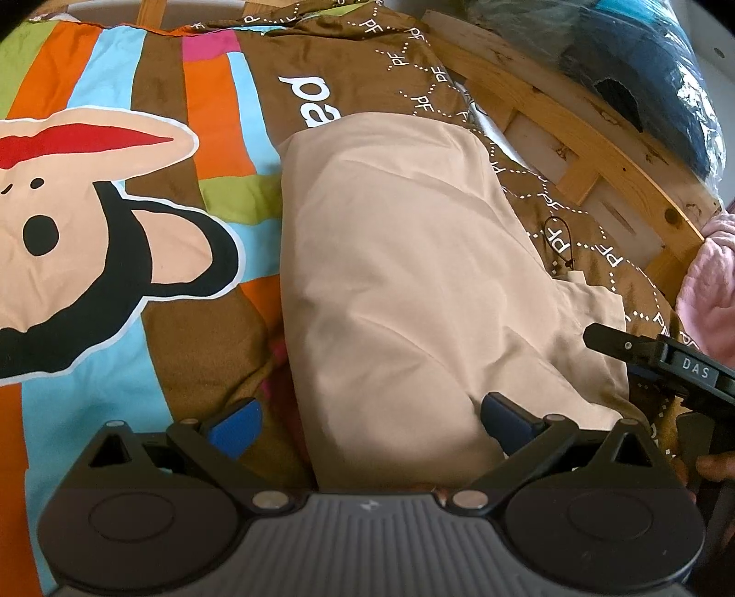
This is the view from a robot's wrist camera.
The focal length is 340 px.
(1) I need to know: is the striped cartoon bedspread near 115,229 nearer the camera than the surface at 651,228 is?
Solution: yep
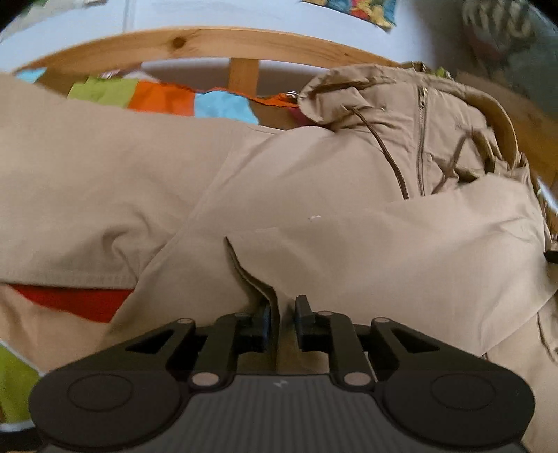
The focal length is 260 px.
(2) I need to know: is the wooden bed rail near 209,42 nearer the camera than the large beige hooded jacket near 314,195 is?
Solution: nope
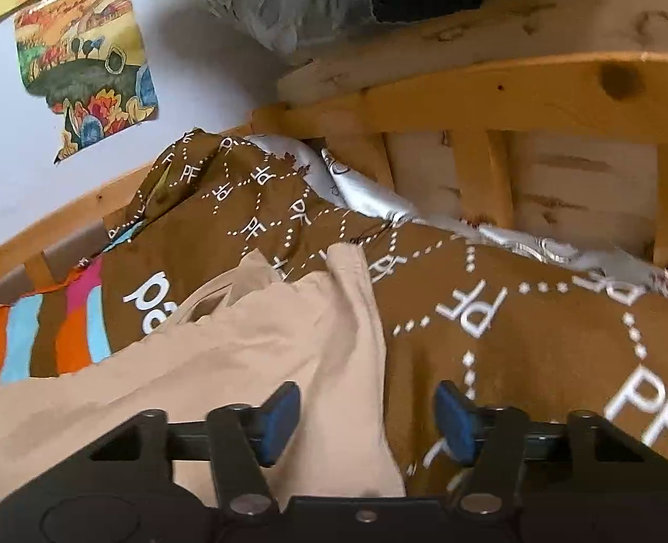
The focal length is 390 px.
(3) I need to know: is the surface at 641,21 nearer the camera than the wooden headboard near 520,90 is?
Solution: yep
